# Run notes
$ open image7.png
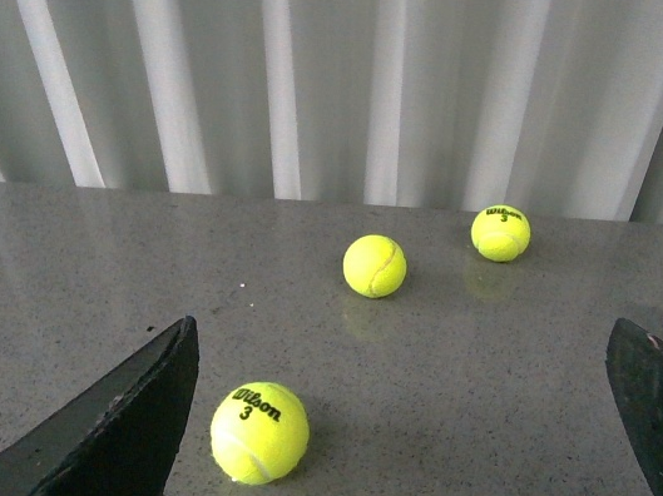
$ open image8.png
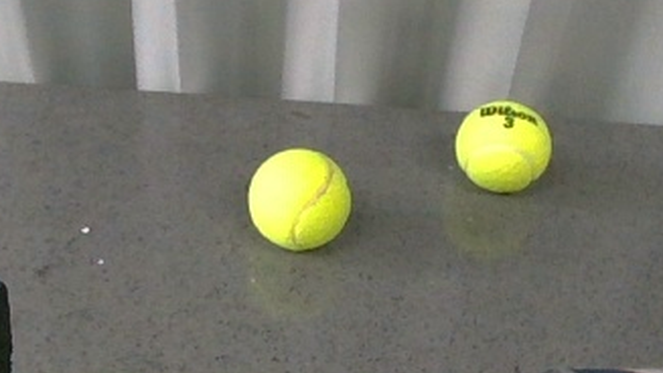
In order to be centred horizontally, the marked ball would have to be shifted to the left.
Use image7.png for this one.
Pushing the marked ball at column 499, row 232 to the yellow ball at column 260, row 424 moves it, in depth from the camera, closer
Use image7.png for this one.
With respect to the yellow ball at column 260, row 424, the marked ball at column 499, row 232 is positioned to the right in the frame.
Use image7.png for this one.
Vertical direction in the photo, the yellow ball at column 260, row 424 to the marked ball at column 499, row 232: up.
